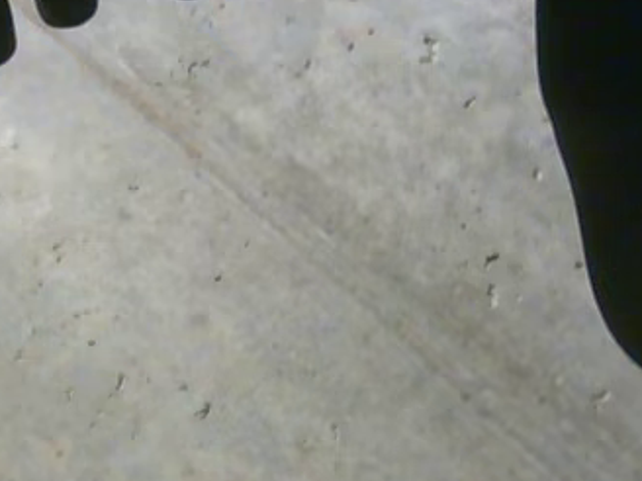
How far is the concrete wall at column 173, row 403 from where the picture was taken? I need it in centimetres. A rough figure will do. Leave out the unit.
48
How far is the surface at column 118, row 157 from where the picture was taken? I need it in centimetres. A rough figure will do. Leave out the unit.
56
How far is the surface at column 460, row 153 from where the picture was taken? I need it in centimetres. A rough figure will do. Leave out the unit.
58
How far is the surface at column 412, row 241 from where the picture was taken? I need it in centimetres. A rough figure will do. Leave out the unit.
54
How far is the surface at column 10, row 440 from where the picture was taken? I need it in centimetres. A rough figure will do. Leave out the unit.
46
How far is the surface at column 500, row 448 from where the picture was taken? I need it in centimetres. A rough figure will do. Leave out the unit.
49
